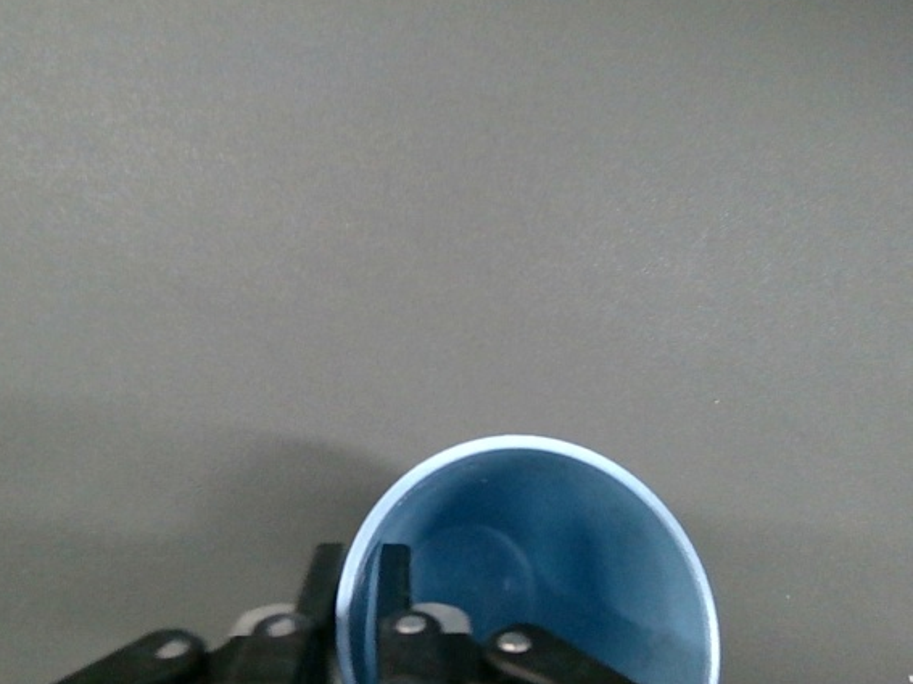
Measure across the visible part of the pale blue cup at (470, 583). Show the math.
True span ≈ 8.6 cm
Edge pixels: (340, 588), (703, 576)
Apparent span = sqrt((703 - 340)^2 + (588 - 576)^2) = 363 px
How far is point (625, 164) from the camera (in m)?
0.233
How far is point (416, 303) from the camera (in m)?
0.229
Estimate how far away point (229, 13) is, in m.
0.217
